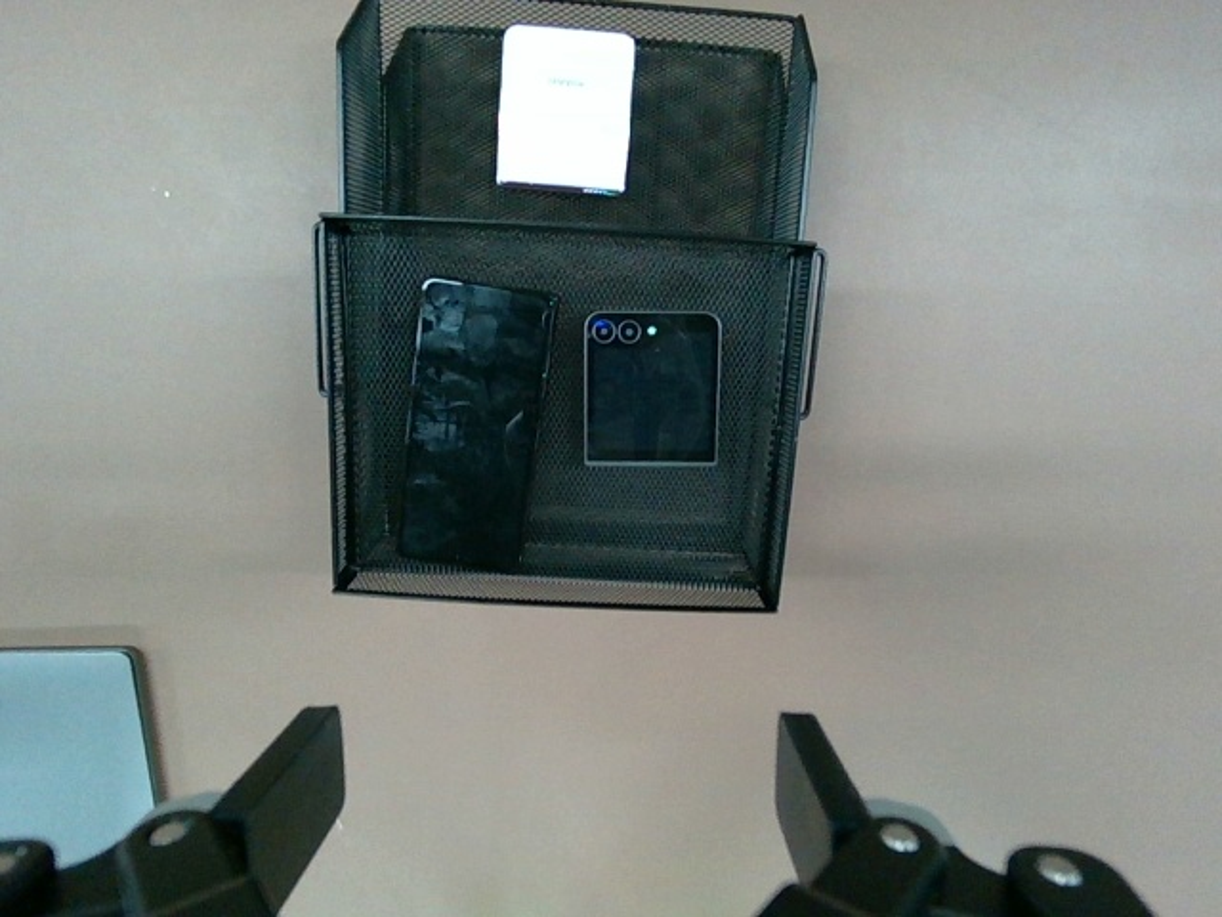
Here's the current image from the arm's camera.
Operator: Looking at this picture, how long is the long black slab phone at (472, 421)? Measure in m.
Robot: Taking its longest dimension, the long black slab phone at (472, 421) measures about 0.152 m.
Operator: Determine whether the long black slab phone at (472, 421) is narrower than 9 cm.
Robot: yes
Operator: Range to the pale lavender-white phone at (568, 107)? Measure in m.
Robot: The depth of the pale lavender-white phone at (568, 107) is 0.425 m.
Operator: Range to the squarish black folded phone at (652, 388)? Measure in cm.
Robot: From the viewpoint of this photo, the squarish black folded phone at (652, 388) is 39.1 cm away.
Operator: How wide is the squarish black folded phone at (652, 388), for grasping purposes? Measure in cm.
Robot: The span of the squarish black folded phone at (652, 388) from edge to edge is 7.1 cm.
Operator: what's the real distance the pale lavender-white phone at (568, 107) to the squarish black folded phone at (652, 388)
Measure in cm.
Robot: Going straight from the pale lavender-white phone at (568, 107) to the squarish black folded phone at (652, 388) covers 17.6 cm.
